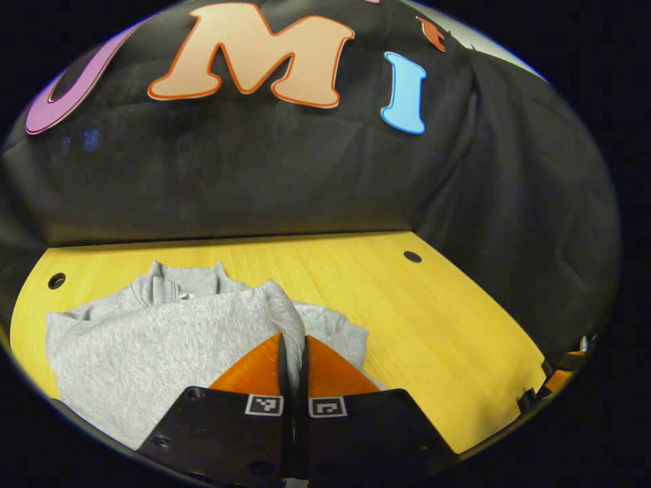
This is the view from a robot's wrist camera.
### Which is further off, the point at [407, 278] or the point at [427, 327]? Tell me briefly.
That's the point at [407, 278].

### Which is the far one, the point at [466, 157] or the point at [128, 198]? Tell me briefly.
I think the point at [466, 157].

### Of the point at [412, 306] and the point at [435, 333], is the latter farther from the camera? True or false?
False

